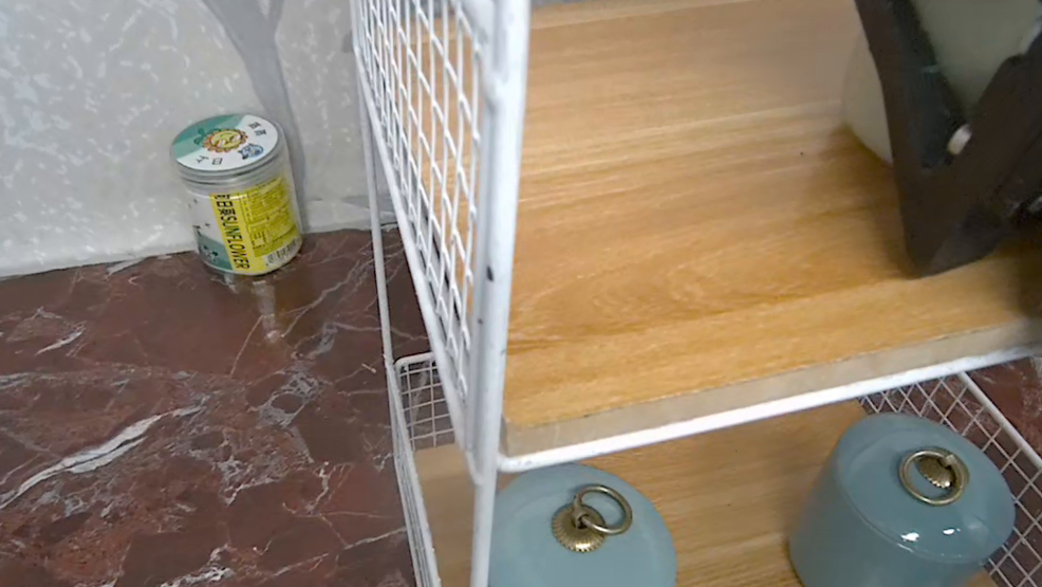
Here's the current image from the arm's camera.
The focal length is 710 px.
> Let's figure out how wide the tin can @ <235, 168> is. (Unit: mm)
Probably around 74 mm.
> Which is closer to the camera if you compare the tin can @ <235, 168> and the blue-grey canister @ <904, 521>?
The blue-grey canister is the nearer one.
